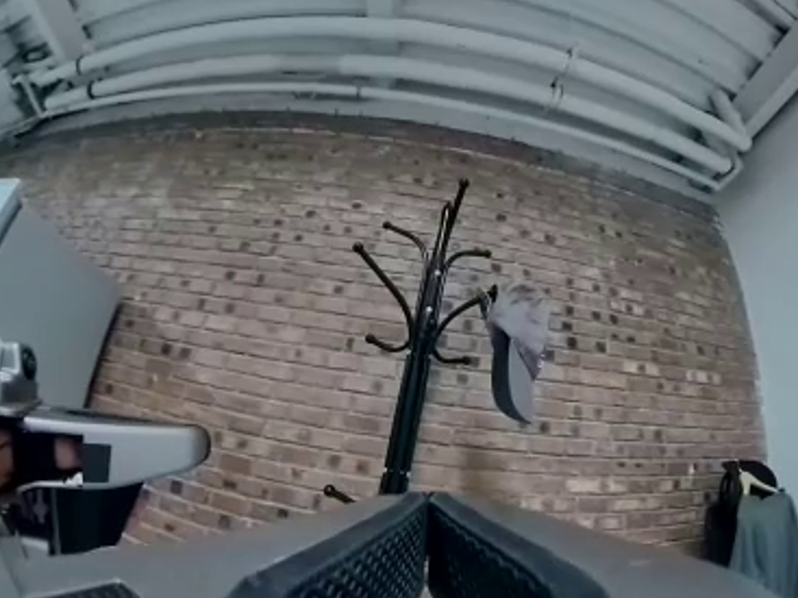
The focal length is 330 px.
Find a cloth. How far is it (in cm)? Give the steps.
Location: (520, 318)
Endpoints: (518, 285), (518, 420)
Apparent size = 420 − 285 = 135 px
Physical size ≈ 24.0 cm
Distance from the camera = focal length × physical size ÷ apparent size = 330 × 24.0 ÷ 135 = 58.7 cm
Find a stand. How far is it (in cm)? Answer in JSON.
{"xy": [422, 325], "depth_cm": 70.5}
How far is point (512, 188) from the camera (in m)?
1.308
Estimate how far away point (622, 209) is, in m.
1.360
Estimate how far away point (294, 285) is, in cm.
104.3
